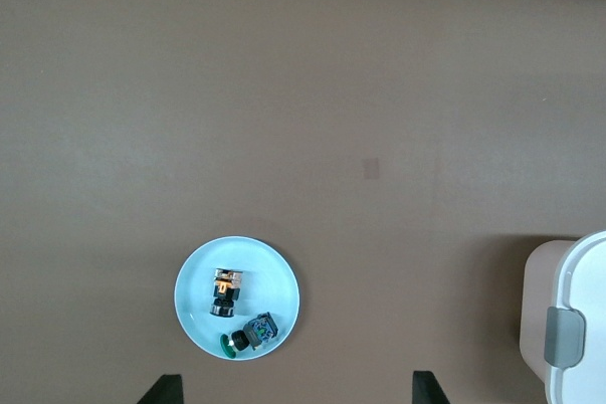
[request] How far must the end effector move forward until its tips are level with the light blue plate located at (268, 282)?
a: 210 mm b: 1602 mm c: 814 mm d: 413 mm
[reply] d
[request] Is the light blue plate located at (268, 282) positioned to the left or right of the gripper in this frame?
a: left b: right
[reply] a
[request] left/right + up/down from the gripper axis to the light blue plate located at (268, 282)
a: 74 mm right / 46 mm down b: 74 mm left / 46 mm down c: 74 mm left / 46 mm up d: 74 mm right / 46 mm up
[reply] b
